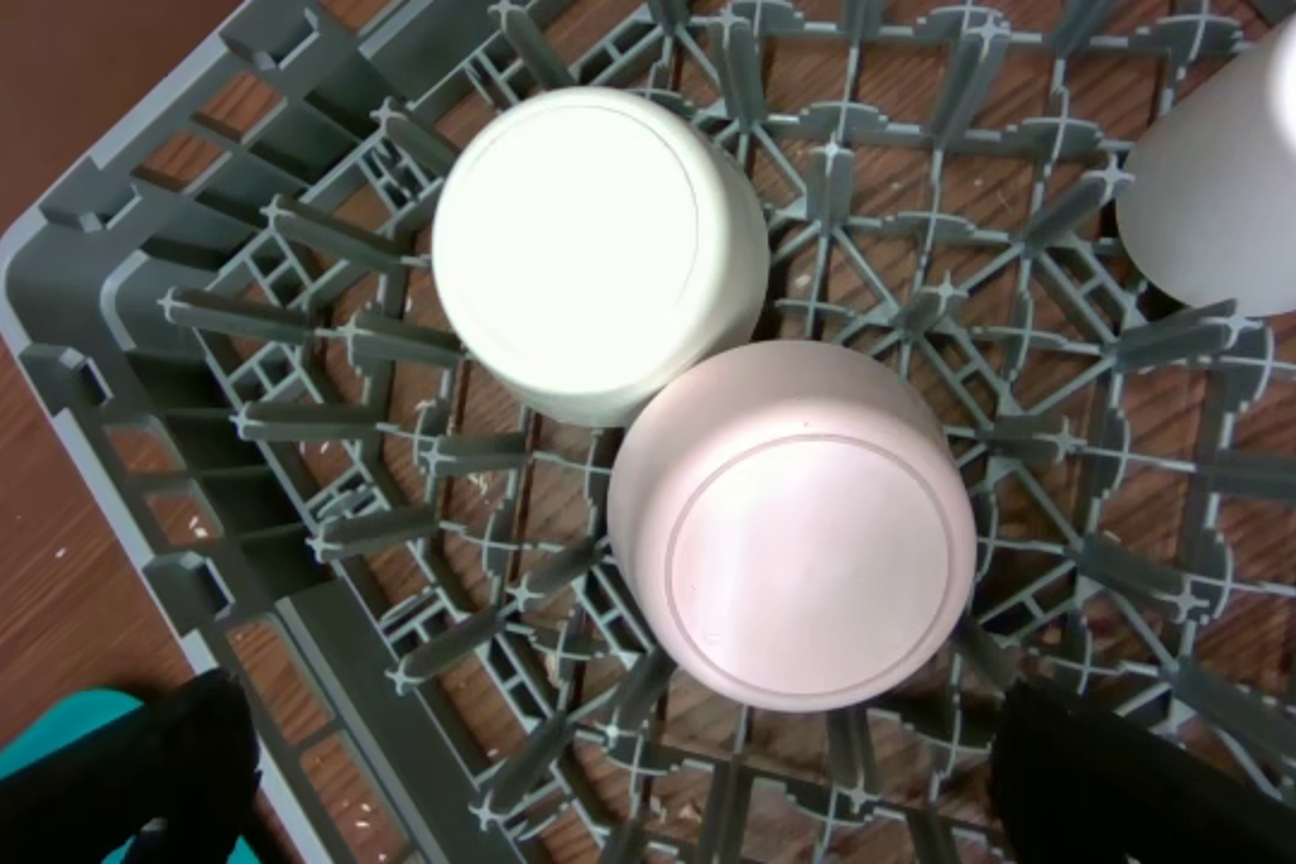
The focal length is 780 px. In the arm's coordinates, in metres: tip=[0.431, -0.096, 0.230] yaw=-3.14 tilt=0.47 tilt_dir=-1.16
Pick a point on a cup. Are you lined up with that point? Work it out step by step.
Cup: at (790, 524)
Where the gripper would land: (715, 553)
Error right in the image ≈ 0.021 m
Error up in the image ≈ 0.009 m
Image right, in the arm's axes = (cos(yaw), sin(yaw)) = (cos(-3.14), sin(-3.14)) = (-1.000, -0.002)
Image up, in the arm's axes = (-sin(yaw), cos(yaw)) = (0.002, -1.000)
Move = error right × image right + error up × image up = 0.021 × (-1.000, -0.002) + 0.009 × (0.002, -1.000) = (-0.021, -0.009) m
New position = tip + move = (0.431, -0.096) + (-0.021, -0.009) = (0.410, -0.105) m
Distance to move = √((-0.021)² + (-0.009)²) = 0.023 m
Lined up (within 0.02 m)? 0.023 ≥ 0.02, so no
